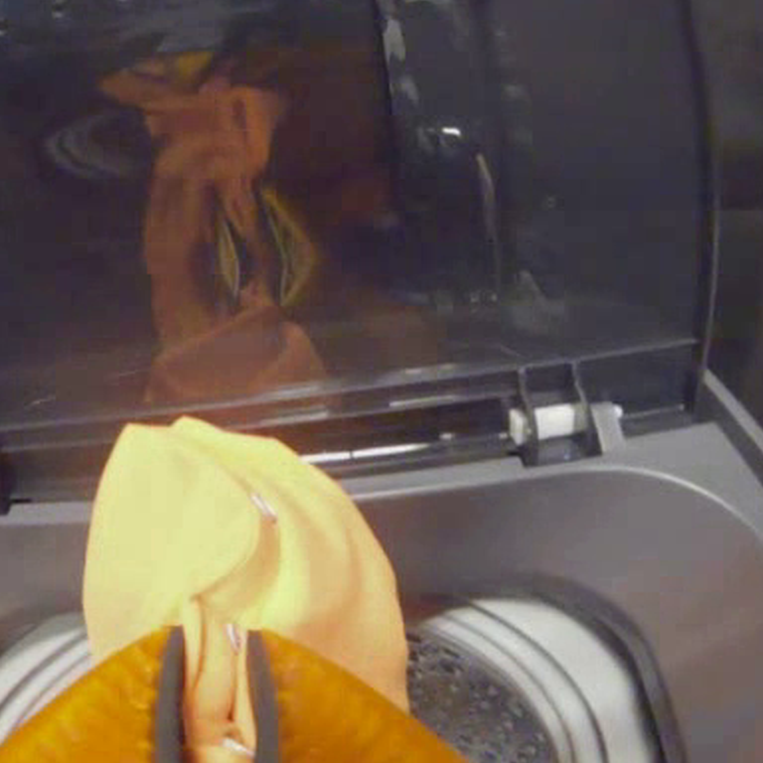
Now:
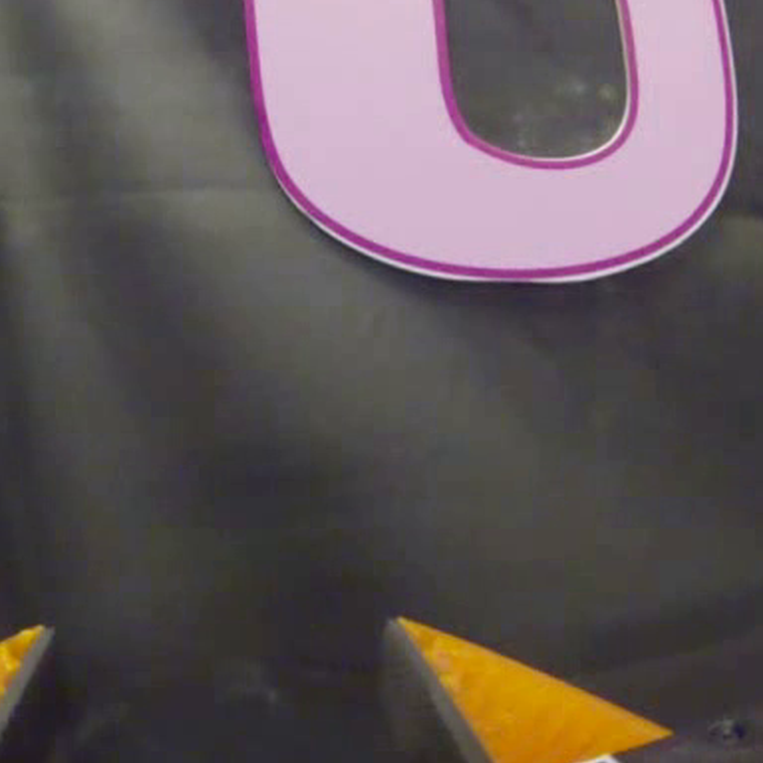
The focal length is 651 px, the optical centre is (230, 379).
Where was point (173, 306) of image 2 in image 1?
out of view
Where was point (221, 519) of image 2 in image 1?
hidden
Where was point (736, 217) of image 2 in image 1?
out of view
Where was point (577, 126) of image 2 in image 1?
out of view
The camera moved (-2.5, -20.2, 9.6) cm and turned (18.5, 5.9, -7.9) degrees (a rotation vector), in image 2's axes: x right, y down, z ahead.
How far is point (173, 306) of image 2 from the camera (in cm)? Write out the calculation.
In image 1: out of view, so can't triangulate
Estimated depth ≈ 33.0 cm
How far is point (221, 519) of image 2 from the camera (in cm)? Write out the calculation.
In image 1: hidden, so can't triangulate
Estimated depth ≈ 35.8 cm
